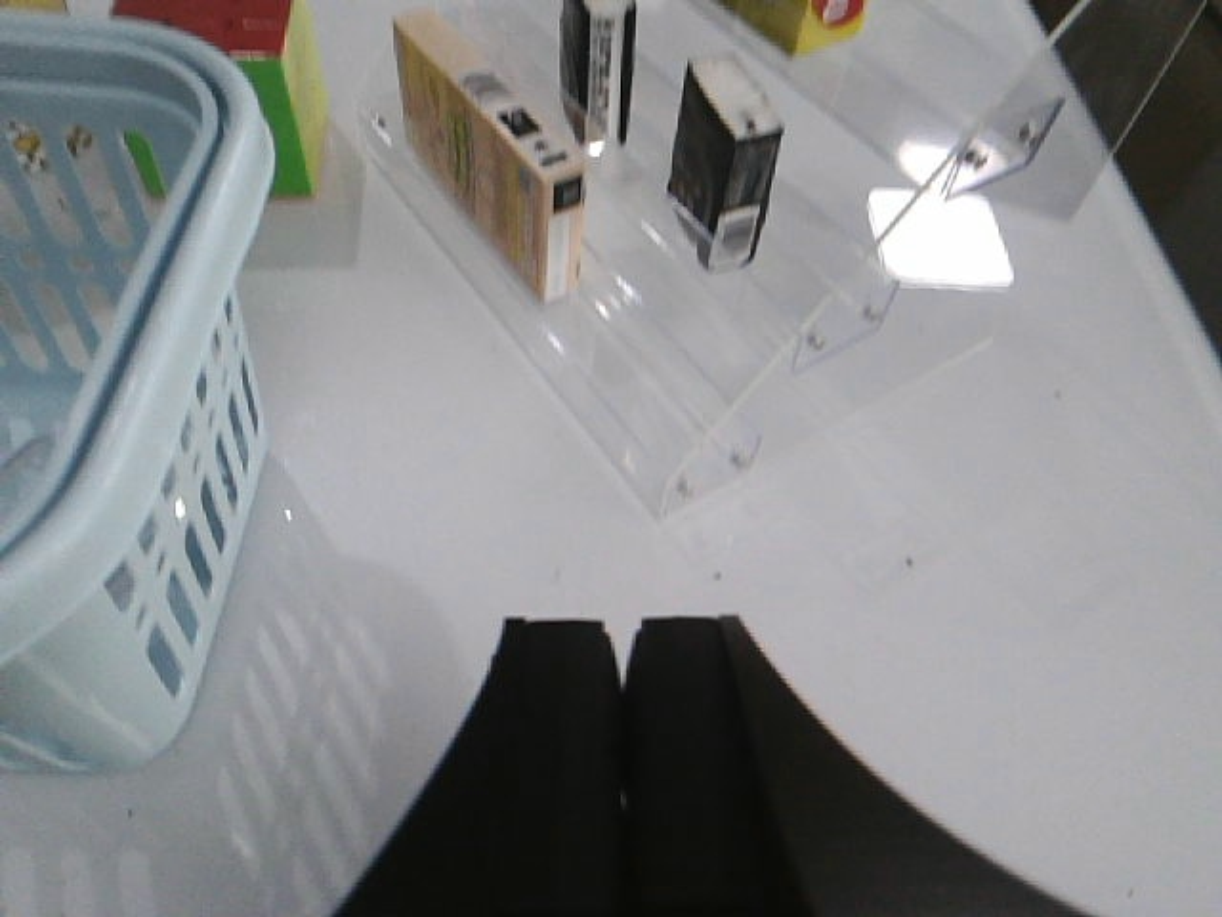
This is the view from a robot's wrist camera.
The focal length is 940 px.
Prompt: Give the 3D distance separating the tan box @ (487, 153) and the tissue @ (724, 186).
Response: approx 14.3 centimetres

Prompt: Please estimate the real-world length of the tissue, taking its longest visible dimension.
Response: I'd say 8.1 centimetres.

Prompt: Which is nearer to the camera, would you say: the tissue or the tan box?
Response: The tissue is nearer the lens.

